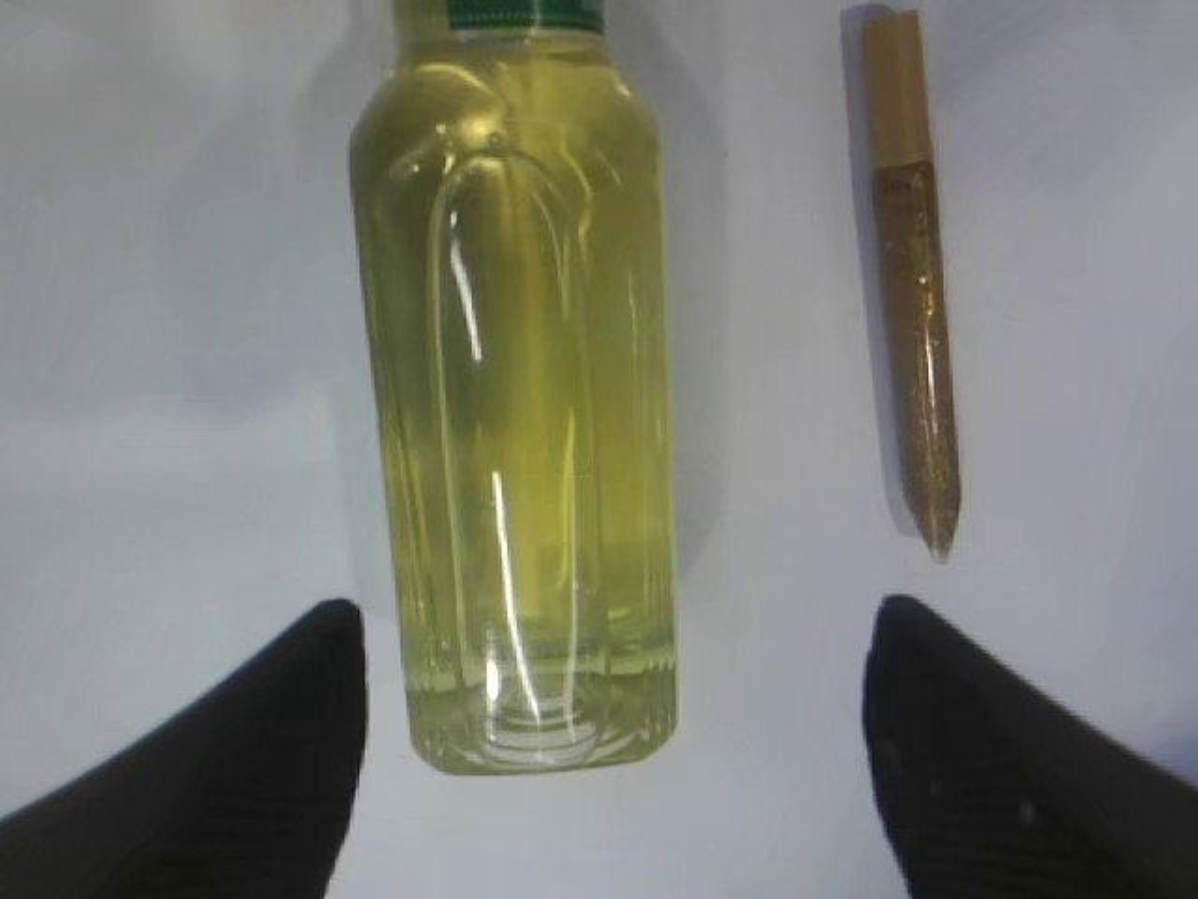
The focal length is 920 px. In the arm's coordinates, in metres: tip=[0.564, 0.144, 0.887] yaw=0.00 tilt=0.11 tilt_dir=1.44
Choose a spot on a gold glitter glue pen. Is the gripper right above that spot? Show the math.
Gold glitter glue pen: at (905, 201)
Going straight down, the gripper lands at: (607, 492)
Error right in the image ~ 0.069 m
Error up in the image ~ 0.056 m
Image right, in the arm's axes = (cos(yaw), sin(yaw)) = (cos(0.00), sin(0.00)) = (1.000, 0.000)
Image up, in the arm's axes = (-sin(yaw), cos(yaw)) = (0.000, 1.000)
Move = error right * image right + error up * image up = 0.069 * (1.000, 0.000) + 0.056 * (0.000, 1.000) = (0.069, 0.056) m
Target = tip + move = (0.564, 0.144) + (0.069, 0.056) = (0.633, 0.200) m
Length of the move = sqrt(0.069**2 + 0.056**2) = 0.089 m
Lined up (within 0.02 m)? 0.089 >= 0.02, so no
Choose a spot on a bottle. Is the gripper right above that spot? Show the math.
Bottle: at (506, 148)
Going straight down, the gripper lands at: (607, 492)
Error right in the image ~ -0.019 m
Error up in the image ~ 0.066 m
Image right, in the arm's axes = (cos(yaw), sin(yaw)) = (cos(0.00), sin(0.00)) = (1.000, 0.000)
Image up, in the arm's axes = (-sin(yaw), cos(yaw)) = (0.000, 1.000)
Move = error right * image right + error up * image up = -0.019 * (1.000, 0.000) + 0.066 * (0.000, 1.000) = (-0.019, 0.066) m
Target = tip + move = (0.564, 0.144) + (-0.019, 0.066) = (0.545, 0.210) m
Length of the move = sqrt((-0.019)**2 + 0.066**2) = 0.069 m
Lined up (within 0.02 m)? 0.069 >= 0.02, so no
